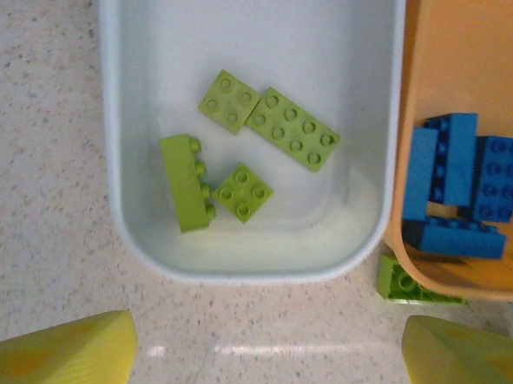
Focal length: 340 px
**If a card slides sideways across the lens and the small lime green lego @ (191, 194) is still visible after the lime green brick @ (276, 119) is hidden, which side did the card come from, left or right?**
right

**To push the small lime green lego @ (191, 194) away from the lime green brick @ (276, 119), which side of the small lime green lego @ (191, 194) does my hand go on, left or right, from the camera's view?**
right

